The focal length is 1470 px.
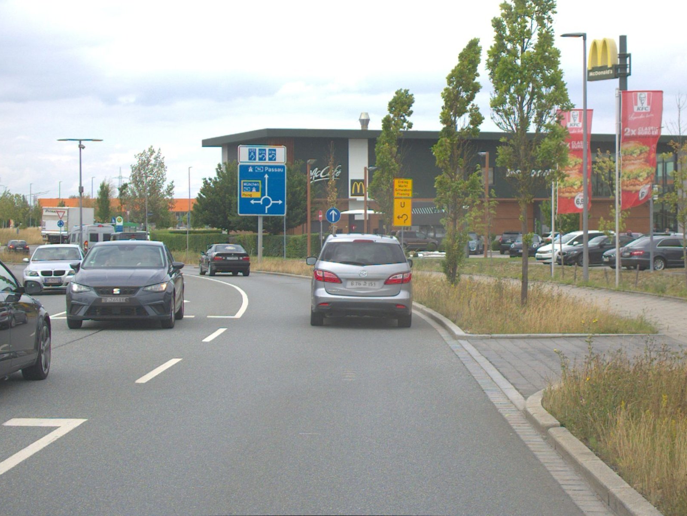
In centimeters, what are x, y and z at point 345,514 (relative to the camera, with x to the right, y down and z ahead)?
(1, 141, 817)

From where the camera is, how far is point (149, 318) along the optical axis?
2341 centimetres

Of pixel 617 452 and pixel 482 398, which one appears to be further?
pixel 482 398

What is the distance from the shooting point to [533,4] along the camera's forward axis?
2659 cm

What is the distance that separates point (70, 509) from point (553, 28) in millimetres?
19859

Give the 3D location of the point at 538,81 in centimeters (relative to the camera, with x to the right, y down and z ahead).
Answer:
(350, -315, 2650)

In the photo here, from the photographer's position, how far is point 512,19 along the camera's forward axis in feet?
88.5

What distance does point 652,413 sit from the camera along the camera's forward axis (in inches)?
467

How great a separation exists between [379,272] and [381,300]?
469mm

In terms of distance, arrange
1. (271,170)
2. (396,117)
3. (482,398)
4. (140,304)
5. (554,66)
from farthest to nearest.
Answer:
(271,170), (396,117), (554,66), (140,304), (482,398)

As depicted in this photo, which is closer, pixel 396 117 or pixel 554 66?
pixel 554 66

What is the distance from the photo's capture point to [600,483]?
9089 millimetres

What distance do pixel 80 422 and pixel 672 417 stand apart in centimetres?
492

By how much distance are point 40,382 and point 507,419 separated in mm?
5215

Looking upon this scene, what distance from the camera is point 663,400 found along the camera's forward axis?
10754mm

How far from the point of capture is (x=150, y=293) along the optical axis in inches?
924

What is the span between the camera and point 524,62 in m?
26.5

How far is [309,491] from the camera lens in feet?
29.3

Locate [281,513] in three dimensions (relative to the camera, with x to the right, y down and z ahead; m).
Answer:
(-0.35, 1.41, 8.18)

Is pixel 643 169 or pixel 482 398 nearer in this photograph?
pixel 482 398

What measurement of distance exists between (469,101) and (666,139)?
13786 mm

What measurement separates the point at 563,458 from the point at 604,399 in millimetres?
1310

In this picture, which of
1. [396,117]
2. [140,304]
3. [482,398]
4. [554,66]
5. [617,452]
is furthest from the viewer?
[396,117]
